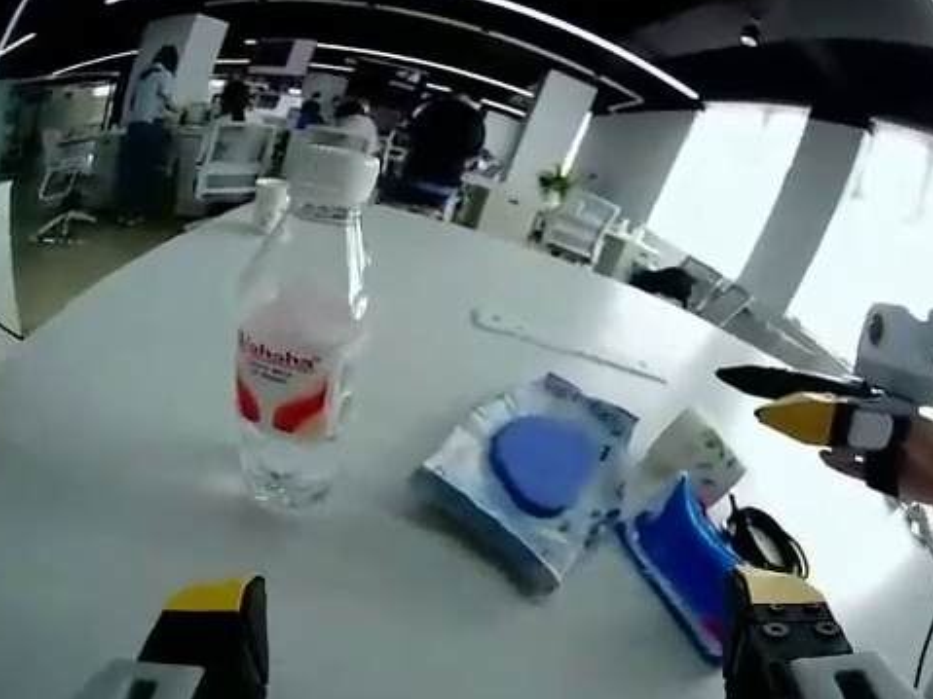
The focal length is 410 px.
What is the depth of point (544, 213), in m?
3.053
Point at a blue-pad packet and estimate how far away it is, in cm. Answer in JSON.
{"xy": [526, 474], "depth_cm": 27.6}
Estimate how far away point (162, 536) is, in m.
0.155
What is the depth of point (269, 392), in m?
0.148
